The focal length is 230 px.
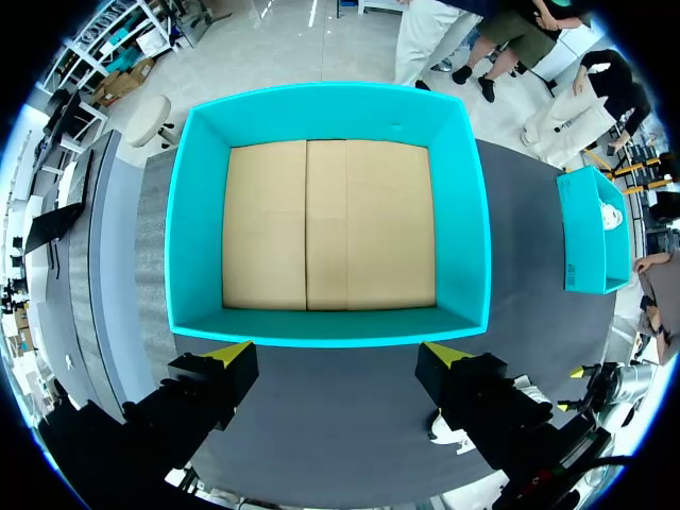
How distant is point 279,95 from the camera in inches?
8.61

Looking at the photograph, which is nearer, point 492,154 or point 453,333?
point 453,333

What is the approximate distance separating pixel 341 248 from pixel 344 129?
0.191 metres

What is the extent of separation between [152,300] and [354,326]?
0.420 metres

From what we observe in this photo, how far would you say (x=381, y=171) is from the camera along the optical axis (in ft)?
1.128

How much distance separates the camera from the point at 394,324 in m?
0.257

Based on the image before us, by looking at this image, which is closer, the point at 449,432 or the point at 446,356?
the point at 446,356

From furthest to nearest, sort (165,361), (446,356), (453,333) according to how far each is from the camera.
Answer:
1. (165,361)
2. (453,333)
3. (446,356)

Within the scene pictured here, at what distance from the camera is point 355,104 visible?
0.247m

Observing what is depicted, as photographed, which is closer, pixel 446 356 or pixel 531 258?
pixel 446 356

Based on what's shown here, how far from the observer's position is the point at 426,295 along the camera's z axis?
13.58 inches

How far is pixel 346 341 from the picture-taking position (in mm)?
208

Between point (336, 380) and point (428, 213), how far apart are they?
0.324m

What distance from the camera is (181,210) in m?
0.226

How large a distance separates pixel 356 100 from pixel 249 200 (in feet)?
0.744

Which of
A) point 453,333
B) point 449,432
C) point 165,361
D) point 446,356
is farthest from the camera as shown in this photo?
point 165,361

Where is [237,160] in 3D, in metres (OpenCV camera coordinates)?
(-0.178, -0.176, 0.341)

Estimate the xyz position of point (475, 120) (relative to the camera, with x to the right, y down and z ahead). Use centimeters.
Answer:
(88.3, -90.1, 103.8)

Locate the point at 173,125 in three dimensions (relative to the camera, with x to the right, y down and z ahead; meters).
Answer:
(-0.953, -0.779, 0.860)

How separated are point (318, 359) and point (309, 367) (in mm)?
21

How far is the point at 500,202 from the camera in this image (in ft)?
1.151

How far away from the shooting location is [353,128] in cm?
30.7

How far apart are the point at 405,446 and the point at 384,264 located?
405mm
